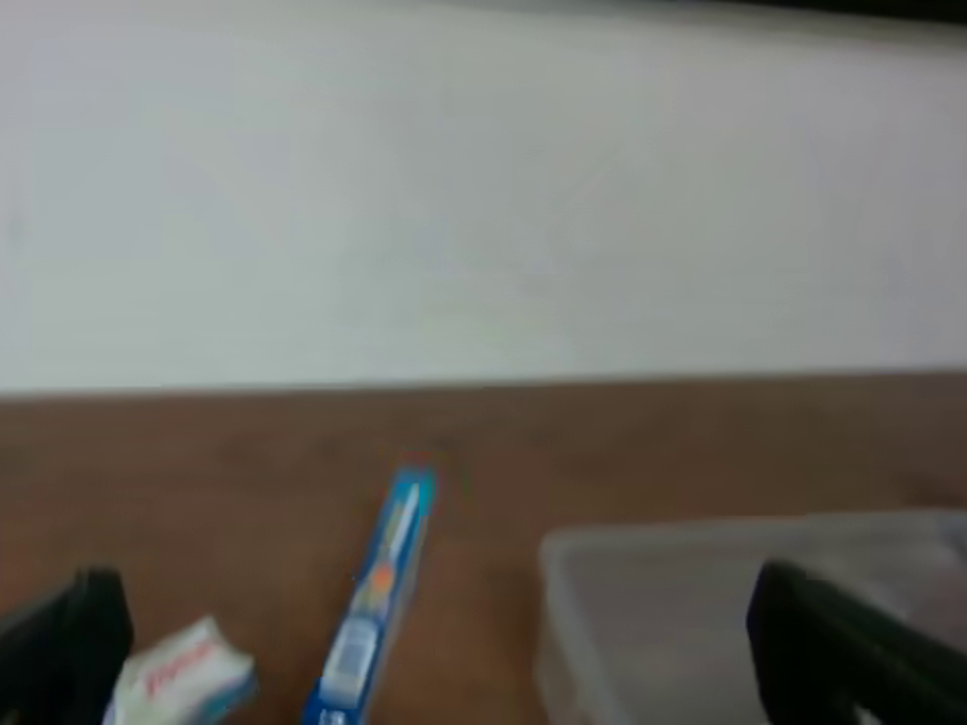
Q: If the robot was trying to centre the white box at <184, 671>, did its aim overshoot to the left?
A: no
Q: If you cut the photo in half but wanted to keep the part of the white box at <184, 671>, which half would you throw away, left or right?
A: right
